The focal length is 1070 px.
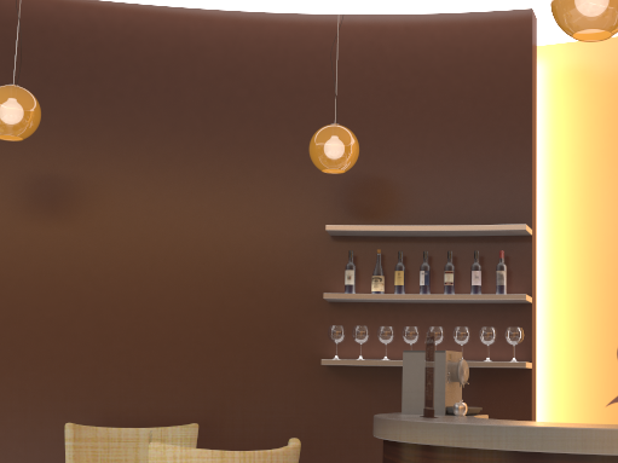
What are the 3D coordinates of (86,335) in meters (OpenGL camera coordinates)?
(-1.42, -0.67, -7.15)

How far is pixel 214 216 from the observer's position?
7.32m

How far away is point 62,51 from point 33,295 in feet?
5.37

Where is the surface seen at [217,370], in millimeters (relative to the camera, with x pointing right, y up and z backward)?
(-595, -911, -7172)

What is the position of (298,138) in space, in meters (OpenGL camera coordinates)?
(-0.07, 0.64, -7.37)

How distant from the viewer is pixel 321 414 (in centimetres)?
709

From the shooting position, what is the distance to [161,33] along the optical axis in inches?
294

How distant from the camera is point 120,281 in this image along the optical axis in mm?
7222

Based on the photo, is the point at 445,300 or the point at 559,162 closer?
the point at 445,300

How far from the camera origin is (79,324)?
23.5 feet

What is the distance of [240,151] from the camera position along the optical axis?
7.38 m

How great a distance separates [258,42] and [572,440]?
4225 millimetres

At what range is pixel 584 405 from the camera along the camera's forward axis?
7370 mm

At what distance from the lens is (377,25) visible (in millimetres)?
7419

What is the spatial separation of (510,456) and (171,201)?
3.65 meters

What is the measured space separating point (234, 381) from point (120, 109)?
197 centimetres

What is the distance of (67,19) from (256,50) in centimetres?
127

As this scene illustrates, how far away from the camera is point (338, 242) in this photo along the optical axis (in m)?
7.24

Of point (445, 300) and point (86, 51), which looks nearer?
point (445, 300)

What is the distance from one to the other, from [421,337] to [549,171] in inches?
66.3
